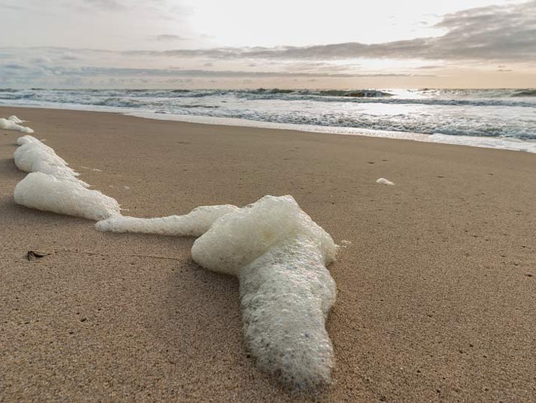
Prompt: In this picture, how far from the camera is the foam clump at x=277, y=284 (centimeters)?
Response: 70.1 centimetres

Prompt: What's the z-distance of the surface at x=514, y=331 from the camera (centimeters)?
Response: 67.8 centimetres

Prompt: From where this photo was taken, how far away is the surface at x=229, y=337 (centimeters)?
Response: 62.9 centimetres

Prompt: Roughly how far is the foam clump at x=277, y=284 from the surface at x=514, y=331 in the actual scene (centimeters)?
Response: 34.7 centimetres

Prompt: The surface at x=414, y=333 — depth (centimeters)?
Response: 66.6 centimetres

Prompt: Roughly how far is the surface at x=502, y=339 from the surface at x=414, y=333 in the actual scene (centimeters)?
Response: 12.1 centimetres

